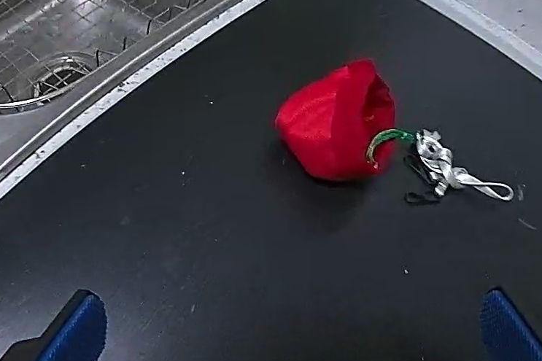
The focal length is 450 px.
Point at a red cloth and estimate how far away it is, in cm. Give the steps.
Location: (327, 121)
Edge pixels: (317, 81), (369, 175)
Size in the image = √((369 - 317)² + (175 - 81)²) = 107 px
Physical size ≈ 6.1 cm
Depth = focal length × physical size / size in the image = 450 × 6.1 / 107 = 25.7 cm
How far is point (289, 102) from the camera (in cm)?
25.6
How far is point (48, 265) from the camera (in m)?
0.204
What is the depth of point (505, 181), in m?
0.301
